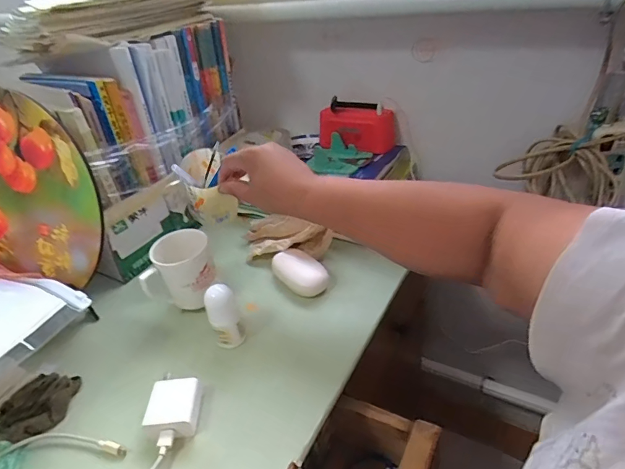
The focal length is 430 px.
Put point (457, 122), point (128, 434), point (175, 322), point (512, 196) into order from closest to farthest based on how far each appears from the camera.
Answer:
point (512, 196) → point (128, 434) → point (175, 322) → point (457, 122)

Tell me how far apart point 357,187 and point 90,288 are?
0.453 metres

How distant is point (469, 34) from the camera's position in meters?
0.600

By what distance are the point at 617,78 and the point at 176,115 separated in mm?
633

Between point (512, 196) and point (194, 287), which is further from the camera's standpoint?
point (194, 287)

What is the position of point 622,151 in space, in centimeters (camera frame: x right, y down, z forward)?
(41.8, -11.1, 57.3)

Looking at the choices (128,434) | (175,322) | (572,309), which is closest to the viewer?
(572,309)

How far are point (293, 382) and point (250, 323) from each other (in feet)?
0.315

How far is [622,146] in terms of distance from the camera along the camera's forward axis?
56.8 centimetres

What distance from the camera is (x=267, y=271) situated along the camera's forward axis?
2.065 ft

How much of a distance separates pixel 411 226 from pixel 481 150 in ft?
1.744

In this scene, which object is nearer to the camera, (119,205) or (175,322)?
(175,322)

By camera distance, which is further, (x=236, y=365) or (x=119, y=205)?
(x=119, y=205)

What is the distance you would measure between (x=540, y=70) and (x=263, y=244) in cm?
48.0

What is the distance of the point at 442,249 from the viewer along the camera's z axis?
16.51 inches

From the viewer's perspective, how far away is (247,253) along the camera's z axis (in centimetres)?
66.0

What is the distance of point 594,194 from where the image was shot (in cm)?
60.5

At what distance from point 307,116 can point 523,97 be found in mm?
423

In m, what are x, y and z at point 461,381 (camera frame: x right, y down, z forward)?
(0.348, 0.343, 0.993)

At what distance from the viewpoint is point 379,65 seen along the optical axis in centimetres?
75.4

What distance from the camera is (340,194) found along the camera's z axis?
0.457 meters

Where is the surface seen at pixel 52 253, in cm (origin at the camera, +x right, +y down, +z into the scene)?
(-33.6, 2.4, 55.0)

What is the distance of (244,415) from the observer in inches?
17.83
